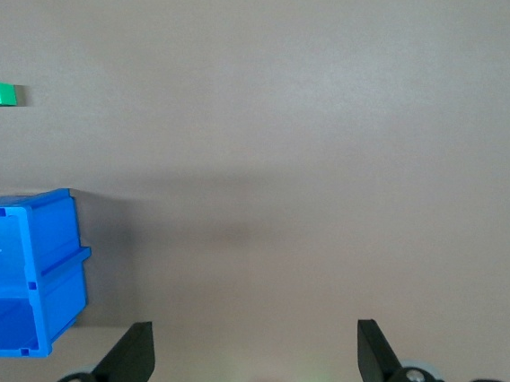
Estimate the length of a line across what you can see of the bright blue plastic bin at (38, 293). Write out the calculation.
Actual span ≈ 26.0 cm
Opposite edges: (39, 195), (39, 356)
Span in the image = 356 - 195 = 161 px
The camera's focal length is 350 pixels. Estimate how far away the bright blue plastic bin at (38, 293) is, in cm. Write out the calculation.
Depth = focal length · actual span / span in the image = 350 · 26.0 / 161 = 56.5 cm
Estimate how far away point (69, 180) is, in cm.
64.1
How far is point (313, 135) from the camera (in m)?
0.607
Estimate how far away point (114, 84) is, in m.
0.599
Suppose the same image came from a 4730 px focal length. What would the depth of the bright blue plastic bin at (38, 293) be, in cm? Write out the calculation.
Depth = focal length · actual span / span in the image = 4730 · 26.0 / 161 = 763.9 cm
